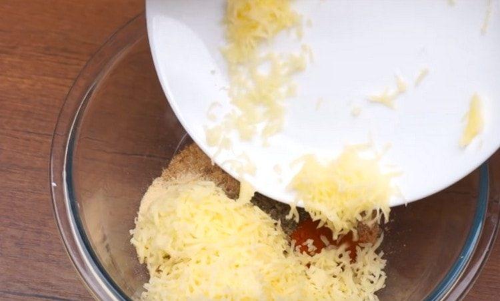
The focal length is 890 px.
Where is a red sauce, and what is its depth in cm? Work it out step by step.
Position in the image: (316, 237)
Edge pixels: (293, 231), (355, 246)
Size in the image = √((355 − 293)² + (246 − 231)²) = 64 px
Actual size ≈ 3.6 cm
Depth = focal length × actual size ÷ size in the image = 890 × 3.6 ÷ 64 = 50.1 cm
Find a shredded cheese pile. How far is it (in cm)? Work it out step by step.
Position in the image: (344, 191)
Edge pixels: (291, 183), (391, 196)
Size in the image = √((391 − 291)² + (196 − 183)²) = 101 px
Actual size ≈ 5.4 cm
Depth = focal length × actual size ÷ size in the image = 890 × 5.4 ÷ 101 = 47.6 cm
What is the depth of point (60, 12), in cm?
58.2
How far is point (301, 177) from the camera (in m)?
0.482
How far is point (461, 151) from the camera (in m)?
0.463
